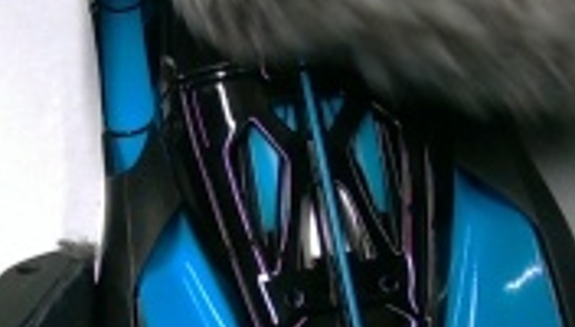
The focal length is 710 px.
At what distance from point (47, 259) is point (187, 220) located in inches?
0.67

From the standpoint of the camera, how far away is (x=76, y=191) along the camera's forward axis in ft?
0.430

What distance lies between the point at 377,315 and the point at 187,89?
3.6 centimetres

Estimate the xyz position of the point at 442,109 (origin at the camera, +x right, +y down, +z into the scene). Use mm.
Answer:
(19, -6, 90)

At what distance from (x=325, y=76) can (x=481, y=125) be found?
0.021 meters

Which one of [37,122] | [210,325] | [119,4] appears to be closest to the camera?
[210,325]

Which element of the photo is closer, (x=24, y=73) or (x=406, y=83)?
(x=406, y=83)

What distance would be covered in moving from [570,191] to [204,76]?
0.073 m

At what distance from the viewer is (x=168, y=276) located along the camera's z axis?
0.081 meters

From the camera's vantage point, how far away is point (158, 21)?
3.85 inches

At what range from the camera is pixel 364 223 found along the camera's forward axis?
0.082 meters

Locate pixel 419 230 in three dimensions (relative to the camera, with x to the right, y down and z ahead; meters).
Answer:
(0.015, 0.008, 0.083)

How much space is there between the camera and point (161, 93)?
0.092 meters

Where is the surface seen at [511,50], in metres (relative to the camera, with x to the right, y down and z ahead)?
(0.027, -0.013, 0.088)

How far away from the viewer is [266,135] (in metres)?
0.087

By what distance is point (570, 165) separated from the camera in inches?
5.12

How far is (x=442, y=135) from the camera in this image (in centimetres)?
8.9

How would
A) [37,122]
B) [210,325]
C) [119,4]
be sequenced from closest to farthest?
[210,325] → [119,4] → [37,122]

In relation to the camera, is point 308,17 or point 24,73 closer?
point 308,17

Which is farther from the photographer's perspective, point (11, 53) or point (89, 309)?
point (11, 53)

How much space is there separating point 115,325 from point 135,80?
33mm

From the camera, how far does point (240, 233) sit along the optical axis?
0.082 m
